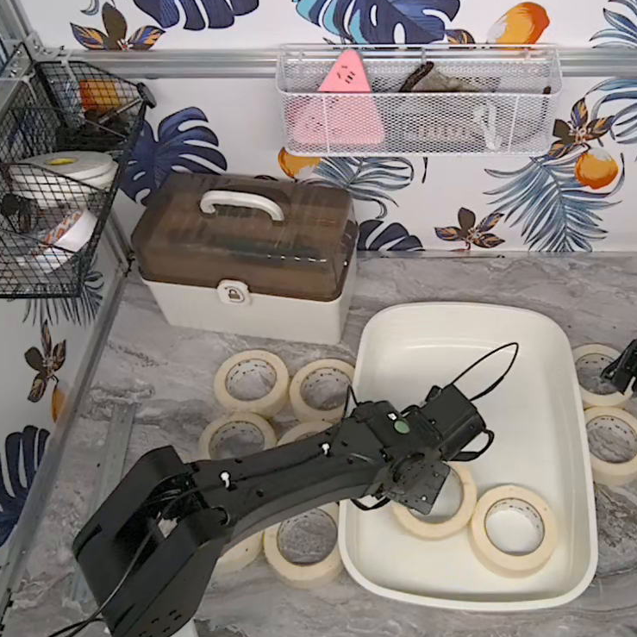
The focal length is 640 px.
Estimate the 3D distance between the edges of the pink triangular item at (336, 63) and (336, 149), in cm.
11.7
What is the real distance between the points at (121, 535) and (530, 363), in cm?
72.9
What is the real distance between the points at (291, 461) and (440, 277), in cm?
74.3
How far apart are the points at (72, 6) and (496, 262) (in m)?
0.796
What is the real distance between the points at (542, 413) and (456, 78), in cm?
52.5
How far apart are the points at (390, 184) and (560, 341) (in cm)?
40.9
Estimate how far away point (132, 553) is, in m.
0.475
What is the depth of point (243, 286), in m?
0.981
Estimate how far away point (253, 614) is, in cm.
83.0
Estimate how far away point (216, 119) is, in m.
1.048
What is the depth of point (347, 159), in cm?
111.5
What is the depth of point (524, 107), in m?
0.960
